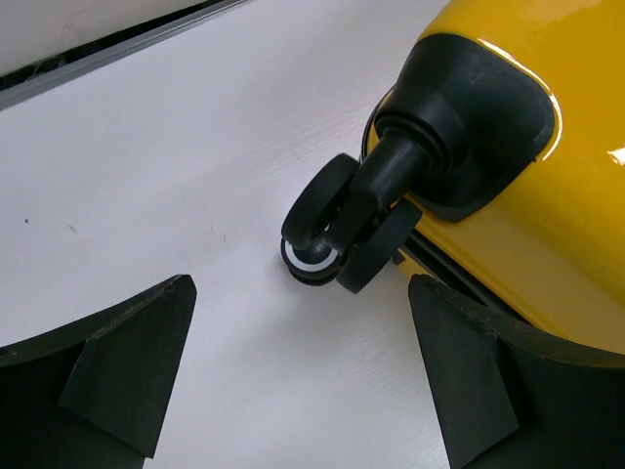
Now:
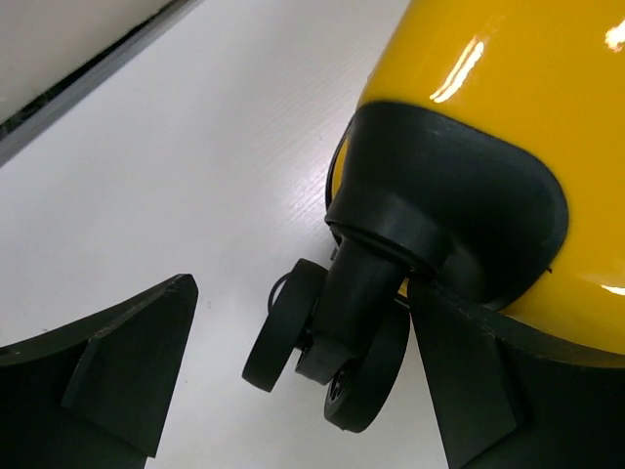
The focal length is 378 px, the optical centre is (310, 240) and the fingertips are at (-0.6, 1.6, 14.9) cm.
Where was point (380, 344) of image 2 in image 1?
[388, 225]
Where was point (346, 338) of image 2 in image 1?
[375, 195]
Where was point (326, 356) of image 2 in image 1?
[350, 217]
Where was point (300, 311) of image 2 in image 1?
[335, 184]
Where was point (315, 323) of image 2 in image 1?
[351, 186]
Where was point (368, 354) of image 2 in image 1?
[379, 228]
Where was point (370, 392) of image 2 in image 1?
[374, 258]
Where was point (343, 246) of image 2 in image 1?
[383, 137]
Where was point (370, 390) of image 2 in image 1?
[375, 256]
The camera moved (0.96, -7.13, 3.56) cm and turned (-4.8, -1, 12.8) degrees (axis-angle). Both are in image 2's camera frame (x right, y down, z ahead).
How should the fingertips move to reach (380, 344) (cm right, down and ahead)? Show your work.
Same point in image 1: (388, 225)
Lens distortion: small
With the camera's turn undone = (388, 225) rotated by (4.8, 1, -12.8) degrees = (387, 175)
Parallax in y = 175 − 344 = -169 px
Pixels from centre = 175 − 240 = -65 px
Depth = (focal length × move down − pixels from centre × move ahead) ÷ parallax = (378 × (-7.13) − (-65) × 3.56) ÷ (-169) = (-2695.14 − (-231.4)) ÷ (-169) = -2463.74 ÷ (-169) = 14.6 cm
Right of the camera = (x − centre x) × depth ÷ focal length = (380 − 310) × 14.6 ÷ 378 = 2.7 cm
Down from the camera = (y − centre y) × depth ÷ focal length = (344 − 240) × 14.6 ÷ 378 = 4.0 cm
From the fingertips = (right, down, depth) − fingertips = (2.7, 4.0, 14.6) − (-0.6, 1.6, 14.9) = (3.3, 2.4, -0.3) cm
If I closed now, would that point be between the fingertips? maybe
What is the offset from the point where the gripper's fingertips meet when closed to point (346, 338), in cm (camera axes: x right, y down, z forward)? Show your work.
Same point in image 1: (375, 195)
Lens distortion: small
With the camera's turn undone = (375, 195) rotated by (4.8, 1, -12.8) degrees = (367, 148)
Parallax in y = 148 − 338 = -190 px
Pixels from centre = 148 − 240 = -92 px
Depth = (focal length × move down − pixels from centre × move ahead) ÷ parallax = (378 × (-7.13) − (-92) × 3.56) ÷ (-190) = (-2695.14 − (-327.52)) ÷ (-190) = -2367.62 ÷ (-190) = 12.5 cm
Right of the camera = (x − centre x) × depth ÷ focal length = (346 − 310) × 12.5 ÷ 378 = 1.2 cm
Down from the camera = (y − centre y) × depth ÷ focal length = (338 − 240) × 12.5 ÷ 378 = 3.2 cm
From the fingertips = (right, down, depth) − fingertips = (1.2, 3.2, 12.5) − (-0.6, 1.6, 14.9) = (1.8, 1.6, -2.4) cm
If I closed now, would that point be between the fingertips? maybe
